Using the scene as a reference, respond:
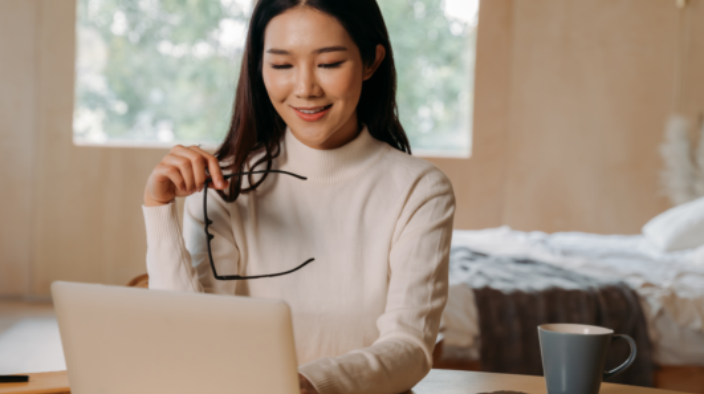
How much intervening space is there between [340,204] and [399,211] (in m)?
0.09

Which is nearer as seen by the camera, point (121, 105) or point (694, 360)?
point (694, 360)

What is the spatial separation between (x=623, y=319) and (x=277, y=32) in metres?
1.78

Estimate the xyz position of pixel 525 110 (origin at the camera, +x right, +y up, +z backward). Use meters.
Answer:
(0.98, 0.49, -5.14)

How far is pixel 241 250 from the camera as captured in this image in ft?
4.21

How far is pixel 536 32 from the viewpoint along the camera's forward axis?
5093 millimetres

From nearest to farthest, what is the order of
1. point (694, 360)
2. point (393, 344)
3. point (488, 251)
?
point (393, 344) → point (694, 360) → point (488, 251)

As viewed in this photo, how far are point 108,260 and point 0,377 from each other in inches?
159

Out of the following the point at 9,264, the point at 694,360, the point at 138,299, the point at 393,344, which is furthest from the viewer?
the point at 9,264

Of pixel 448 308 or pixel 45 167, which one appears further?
pixel 45 167

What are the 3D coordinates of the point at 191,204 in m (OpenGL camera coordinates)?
(-0.24, -0.01, -1.29)

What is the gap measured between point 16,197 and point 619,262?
3.20 metres

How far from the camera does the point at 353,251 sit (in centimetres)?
126

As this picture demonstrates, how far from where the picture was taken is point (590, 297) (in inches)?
106

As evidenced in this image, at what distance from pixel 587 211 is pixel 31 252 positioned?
3.15 meters

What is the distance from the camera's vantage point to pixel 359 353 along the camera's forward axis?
0.99m

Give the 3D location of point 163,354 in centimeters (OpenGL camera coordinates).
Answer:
(-16, -14, -77)

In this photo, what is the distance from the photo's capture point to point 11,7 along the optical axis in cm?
469

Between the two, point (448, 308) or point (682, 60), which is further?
point (682, 60)

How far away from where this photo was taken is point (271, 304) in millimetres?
721

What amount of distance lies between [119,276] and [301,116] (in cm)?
393

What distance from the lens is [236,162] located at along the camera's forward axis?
4.20 feet

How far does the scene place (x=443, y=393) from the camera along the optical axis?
1.04 meters
